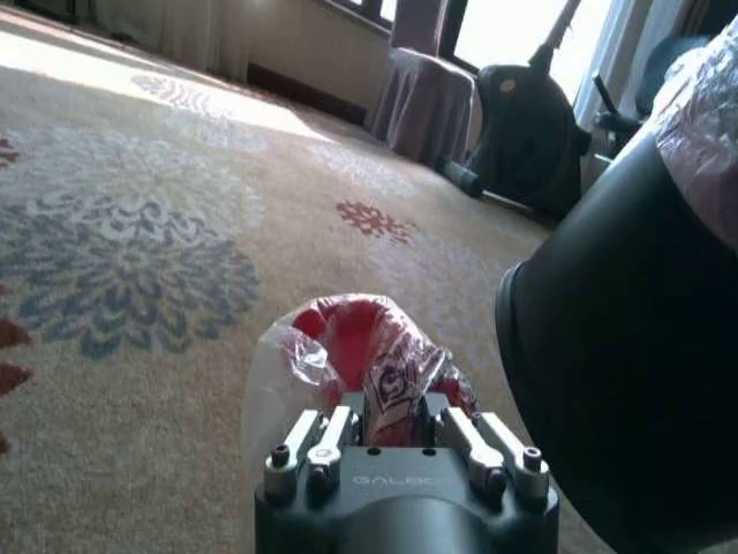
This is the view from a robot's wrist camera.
- From where this photo was taken, how far away is point 501,256? Give it in m. Answer in JSON.
- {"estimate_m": 1.12}
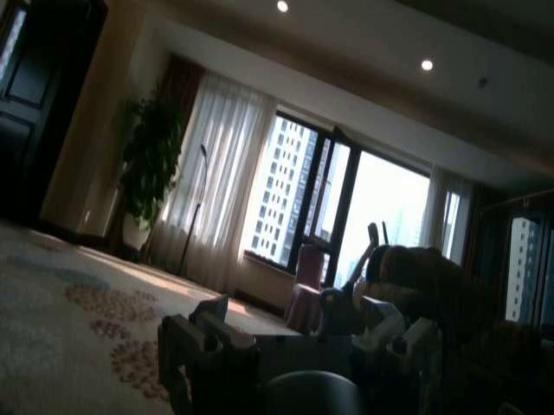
- From where this photo was taken, how far away is point 381,29? Give it in m. Answer in JSON.
- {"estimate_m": 2.60}
